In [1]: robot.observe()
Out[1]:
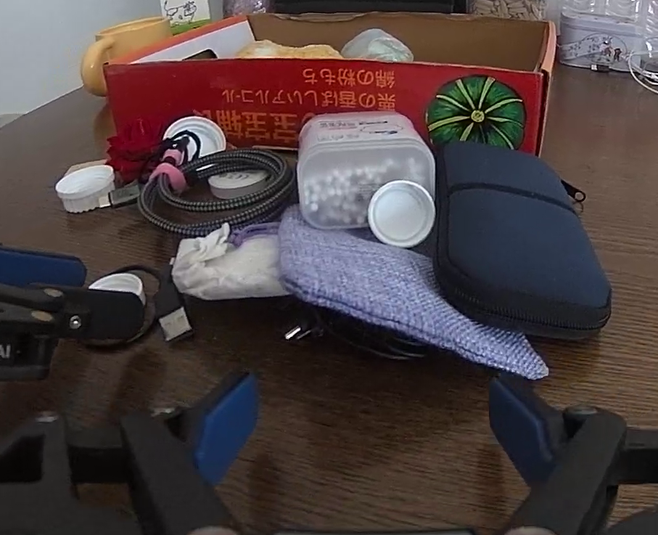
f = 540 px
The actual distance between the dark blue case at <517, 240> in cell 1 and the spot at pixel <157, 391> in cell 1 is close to 5.8in.
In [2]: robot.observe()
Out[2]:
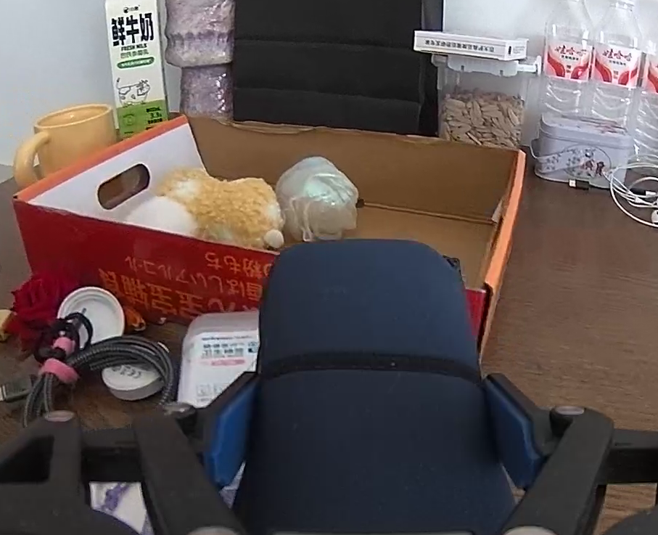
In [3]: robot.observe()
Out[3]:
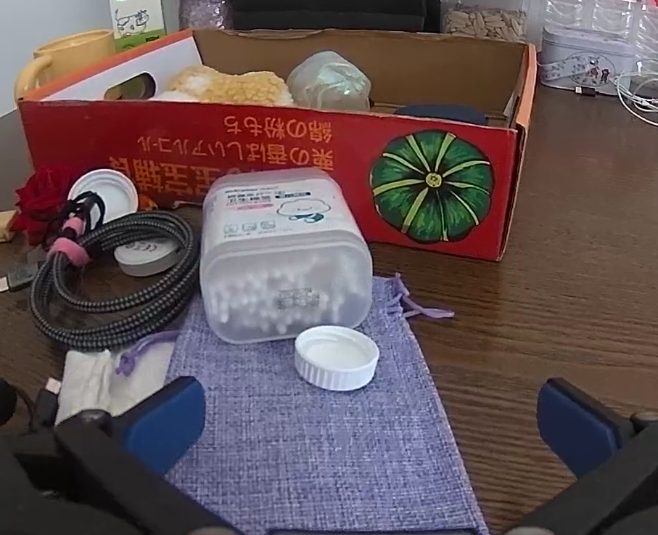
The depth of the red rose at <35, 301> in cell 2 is 11.7in.
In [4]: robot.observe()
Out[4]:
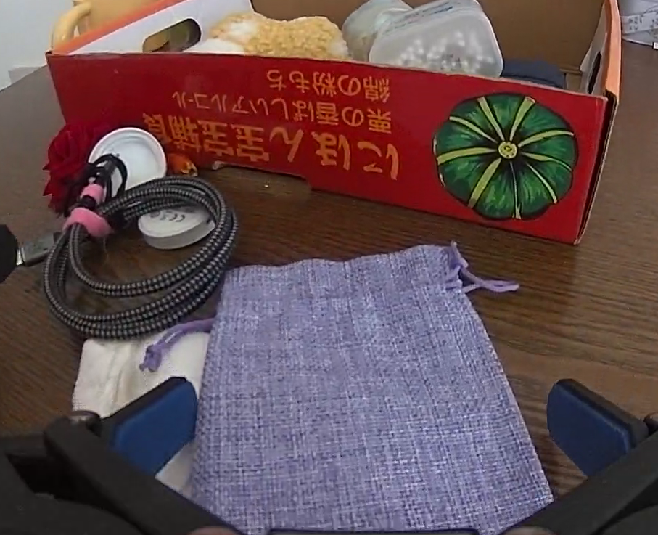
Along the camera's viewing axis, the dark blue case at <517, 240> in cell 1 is 7.8in out.
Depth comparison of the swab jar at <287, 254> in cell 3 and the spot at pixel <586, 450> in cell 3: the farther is the swab jar at <287, 254> in cell 3.
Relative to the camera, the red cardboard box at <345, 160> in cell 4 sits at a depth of 9.5in.
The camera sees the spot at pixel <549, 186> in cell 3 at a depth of 12.9in.
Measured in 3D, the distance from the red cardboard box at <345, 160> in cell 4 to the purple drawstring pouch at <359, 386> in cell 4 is 4.6in.
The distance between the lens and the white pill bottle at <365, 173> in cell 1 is 9.4in.
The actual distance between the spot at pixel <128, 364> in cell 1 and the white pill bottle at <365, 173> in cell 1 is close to 5.2in.
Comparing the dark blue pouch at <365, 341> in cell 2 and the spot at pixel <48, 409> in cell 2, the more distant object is the spot at pixel <48, 409> in cell 2.
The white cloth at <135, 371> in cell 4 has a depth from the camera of 6.8in.
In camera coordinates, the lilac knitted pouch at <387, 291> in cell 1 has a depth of 7.1in.
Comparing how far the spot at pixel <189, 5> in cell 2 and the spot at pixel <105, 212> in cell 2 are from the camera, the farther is the spot at pixel <189, 5> in cell 2.
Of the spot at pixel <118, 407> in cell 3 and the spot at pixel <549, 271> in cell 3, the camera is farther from the spot at pixel <549, 271> in cell 3.
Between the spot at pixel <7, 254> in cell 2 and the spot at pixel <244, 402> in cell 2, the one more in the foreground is the spot at pixel <244, 402> in cell 2.
